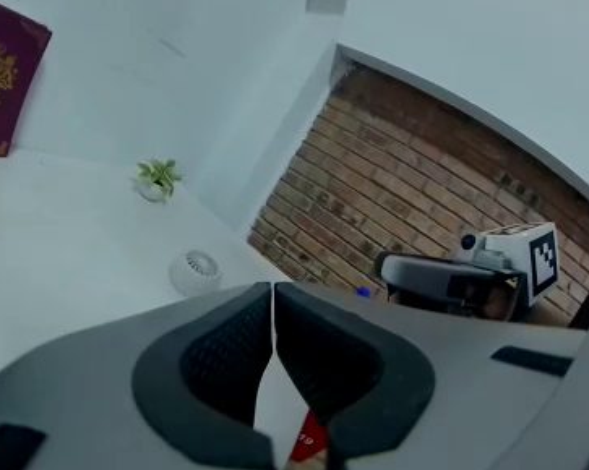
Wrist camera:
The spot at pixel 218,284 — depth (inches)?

14.0 in

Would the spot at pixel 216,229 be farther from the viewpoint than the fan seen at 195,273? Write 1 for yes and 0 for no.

1

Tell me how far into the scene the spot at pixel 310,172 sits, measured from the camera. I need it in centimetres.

91.3 cm

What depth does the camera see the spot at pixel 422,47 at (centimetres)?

57.4 cm

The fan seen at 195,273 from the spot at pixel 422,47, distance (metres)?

0.858 m

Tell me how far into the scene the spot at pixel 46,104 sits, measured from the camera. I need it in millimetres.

256 mm

